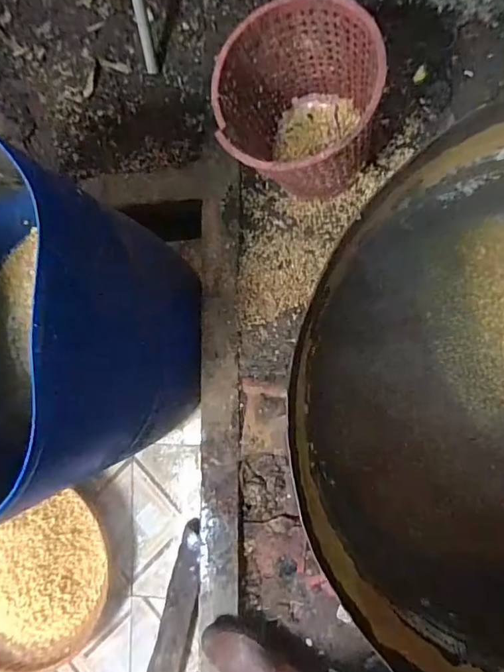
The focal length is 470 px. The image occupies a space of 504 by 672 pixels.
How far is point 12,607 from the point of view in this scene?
3.912 ft

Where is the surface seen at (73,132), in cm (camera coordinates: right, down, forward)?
(-42.1, -48.2, 115.4)

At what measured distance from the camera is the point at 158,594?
123.7 cm

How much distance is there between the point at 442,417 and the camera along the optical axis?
0.738 meters

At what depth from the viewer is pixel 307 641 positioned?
3.328 feet

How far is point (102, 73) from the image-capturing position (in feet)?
3.733

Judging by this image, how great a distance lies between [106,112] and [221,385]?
705mm

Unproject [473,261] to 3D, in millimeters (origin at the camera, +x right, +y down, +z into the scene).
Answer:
(359, -120, 733)

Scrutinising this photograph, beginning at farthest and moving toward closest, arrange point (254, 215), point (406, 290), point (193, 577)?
point (193, 577) > point (254, 215) > point (406, 290)

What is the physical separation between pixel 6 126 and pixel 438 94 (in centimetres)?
98.0

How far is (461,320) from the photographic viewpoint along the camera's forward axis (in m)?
0.741

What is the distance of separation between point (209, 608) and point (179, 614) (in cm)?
17.3

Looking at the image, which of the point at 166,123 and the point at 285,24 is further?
the point at 166,123

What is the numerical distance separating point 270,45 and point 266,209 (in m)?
0.307

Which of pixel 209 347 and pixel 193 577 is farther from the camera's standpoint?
pixel 193 577

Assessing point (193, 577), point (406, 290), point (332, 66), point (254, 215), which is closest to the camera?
point (406, 290)

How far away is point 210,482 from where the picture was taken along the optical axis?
41.08 inches

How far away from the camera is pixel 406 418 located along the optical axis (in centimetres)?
75.5

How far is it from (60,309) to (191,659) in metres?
0.938

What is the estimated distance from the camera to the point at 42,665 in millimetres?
1270

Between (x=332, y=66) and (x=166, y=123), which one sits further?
(x=166, y=123)

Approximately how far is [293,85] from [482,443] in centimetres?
78.1

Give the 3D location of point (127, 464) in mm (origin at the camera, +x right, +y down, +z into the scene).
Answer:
(-329, 346, 1266)
